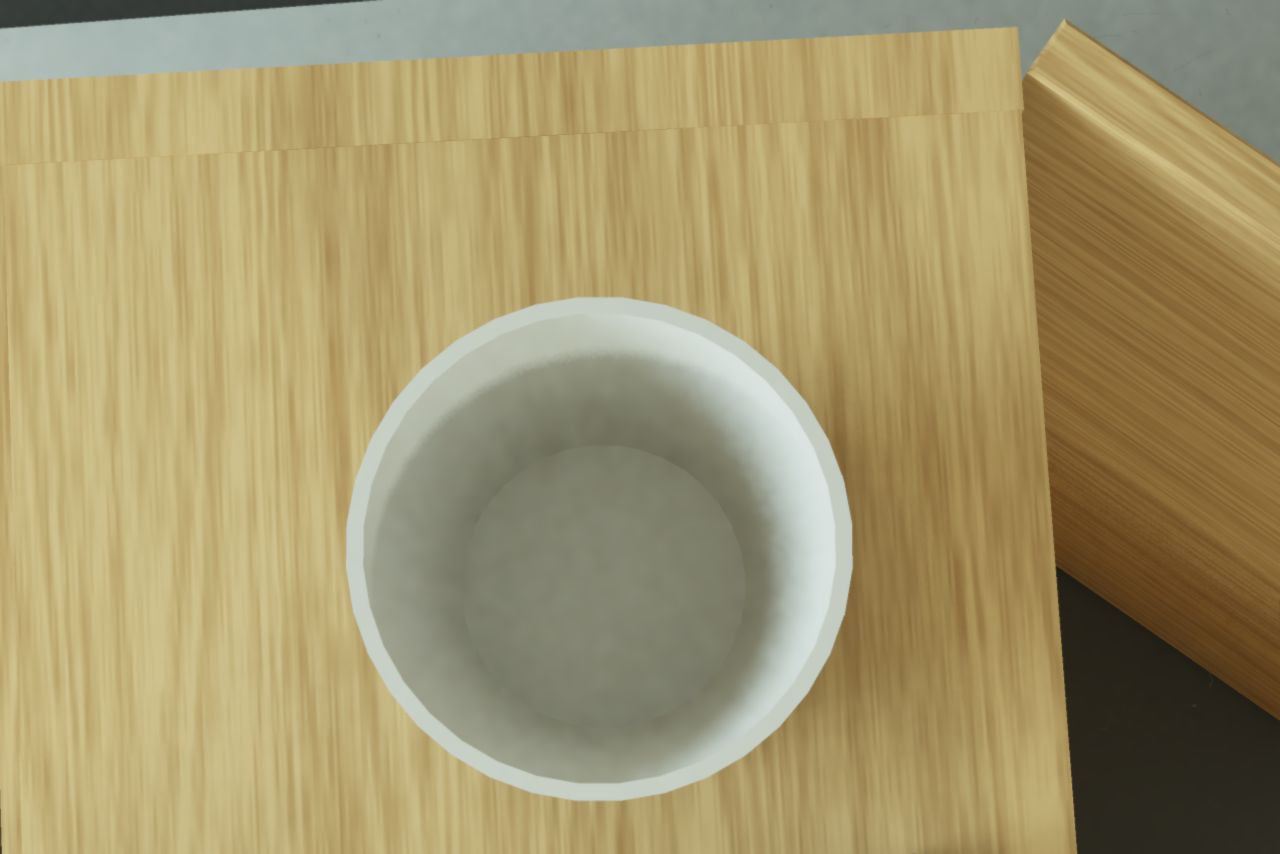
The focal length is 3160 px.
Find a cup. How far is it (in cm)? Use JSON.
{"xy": [599, 549], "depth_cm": 63.1}
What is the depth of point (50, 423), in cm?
63.8
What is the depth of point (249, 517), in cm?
63.5
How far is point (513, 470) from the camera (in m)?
0.63
